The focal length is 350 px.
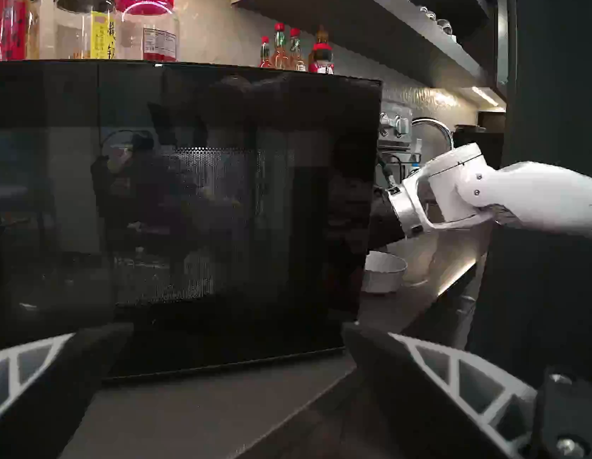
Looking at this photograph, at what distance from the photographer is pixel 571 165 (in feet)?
2.241

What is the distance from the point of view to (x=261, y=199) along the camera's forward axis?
0.317m

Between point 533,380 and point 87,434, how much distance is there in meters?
0.964

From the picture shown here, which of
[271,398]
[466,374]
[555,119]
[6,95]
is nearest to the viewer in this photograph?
[466,374]

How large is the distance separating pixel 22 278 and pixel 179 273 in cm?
13.4

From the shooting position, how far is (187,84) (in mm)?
265

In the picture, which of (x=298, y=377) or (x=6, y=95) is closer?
(x=6, y=95)

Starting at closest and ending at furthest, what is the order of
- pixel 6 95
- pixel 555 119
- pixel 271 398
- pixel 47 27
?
1. pixel 6 95
2. pixel 271 398
3. pixel 47 27
4. pixel 555 119

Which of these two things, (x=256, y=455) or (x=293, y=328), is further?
(x=293, y=328)

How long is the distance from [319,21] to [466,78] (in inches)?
40.67

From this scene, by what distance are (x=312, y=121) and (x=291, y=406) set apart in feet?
0.879

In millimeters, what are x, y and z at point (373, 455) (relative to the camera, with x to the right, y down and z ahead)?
(144, 394, 580)

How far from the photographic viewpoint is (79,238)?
10.09 inches

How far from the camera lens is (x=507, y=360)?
0.845 meters

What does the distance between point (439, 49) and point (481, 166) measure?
3.439ft

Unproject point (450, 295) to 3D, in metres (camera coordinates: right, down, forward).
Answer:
(0.312, 0.131, 0.712)

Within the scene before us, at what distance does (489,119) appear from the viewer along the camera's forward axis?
9.601 feet

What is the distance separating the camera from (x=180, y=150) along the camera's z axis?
0.905ft

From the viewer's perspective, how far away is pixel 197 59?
0.820 metres

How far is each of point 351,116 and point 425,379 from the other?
292 mm

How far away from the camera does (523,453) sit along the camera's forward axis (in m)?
0.057

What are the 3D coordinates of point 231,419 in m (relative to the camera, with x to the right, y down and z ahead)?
(-0.054, 0.171, 0.293)
